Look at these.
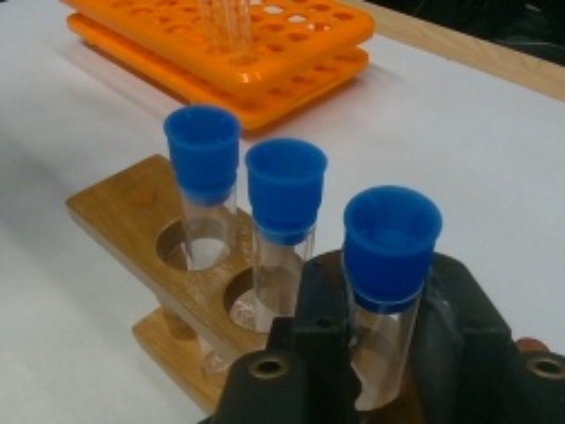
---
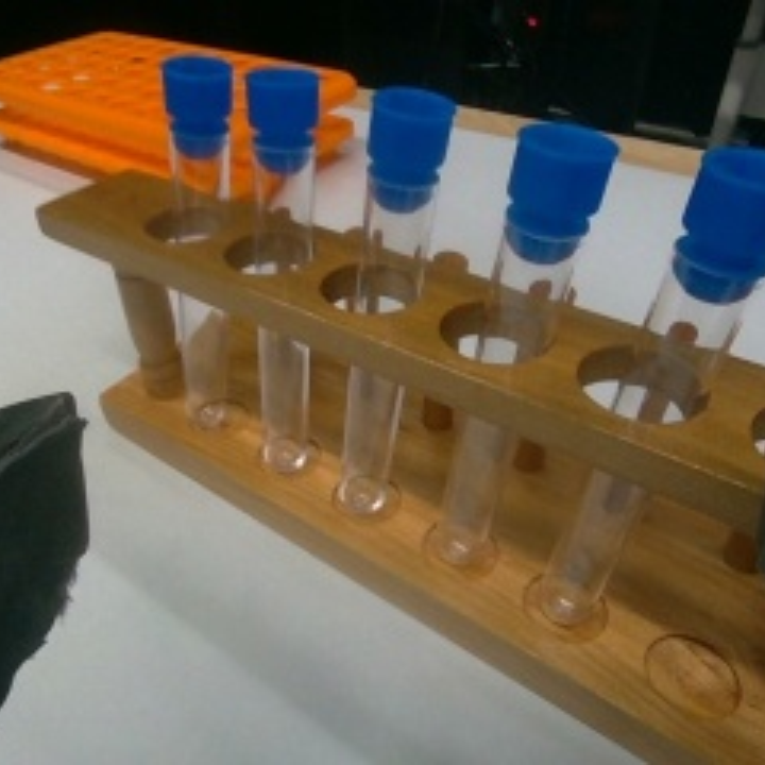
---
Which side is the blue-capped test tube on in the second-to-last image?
Right.
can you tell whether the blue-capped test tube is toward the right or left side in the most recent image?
Right.
